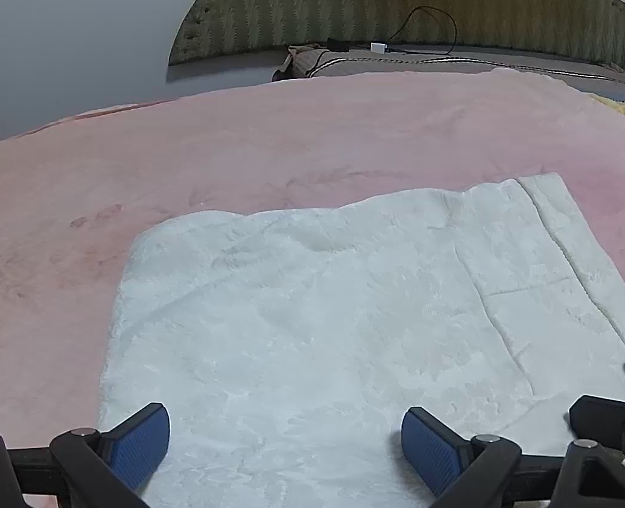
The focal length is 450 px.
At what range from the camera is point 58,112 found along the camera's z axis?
4.645 ft

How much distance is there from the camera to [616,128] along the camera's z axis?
1.824ft

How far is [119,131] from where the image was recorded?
58.0cm

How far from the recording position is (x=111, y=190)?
16.20 inches

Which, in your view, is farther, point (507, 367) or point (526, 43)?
point (526, 43)

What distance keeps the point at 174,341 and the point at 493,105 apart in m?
0.580

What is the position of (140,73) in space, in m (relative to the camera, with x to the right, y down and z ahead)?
(-0.590, -0.648, 1.412)

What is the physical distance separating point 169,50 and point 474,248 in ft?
4.787

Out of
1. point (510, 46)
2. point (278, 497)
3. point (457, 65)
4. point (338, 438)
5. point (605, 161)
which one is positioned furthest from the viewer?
point (510, 46)

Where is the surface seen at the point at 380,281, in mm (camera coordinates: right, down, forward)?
(36, 14, 235)

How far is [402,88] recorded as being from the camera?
0.670 metres

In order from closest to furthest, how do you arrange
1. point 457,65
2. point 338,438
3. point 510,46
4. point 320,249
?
point 338,438 → point 320,249 → point 457,65 → point 510,46

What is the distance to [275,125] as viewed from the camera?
0.538 metres

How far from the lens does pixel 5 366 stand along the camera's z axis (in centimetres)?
21.3

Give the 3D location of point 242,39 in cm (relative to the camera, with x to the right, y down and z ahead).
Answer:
(-22.4, -71.7, 136.7)

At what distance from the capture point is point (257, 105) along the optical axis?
0.624 meters

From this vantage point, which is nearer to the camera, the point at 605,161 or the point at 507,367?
the point at 507,367

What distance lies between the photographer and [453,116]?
21.75 inches

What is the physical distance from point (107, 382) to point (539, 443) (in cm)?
19.2

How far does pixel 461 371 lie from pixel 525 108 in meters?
0.549

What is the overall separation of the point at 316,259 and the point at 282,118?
36.3 centimetres

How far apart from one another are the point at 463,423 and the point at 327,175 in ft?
0.913

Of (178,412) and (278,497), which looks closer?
(278,497)
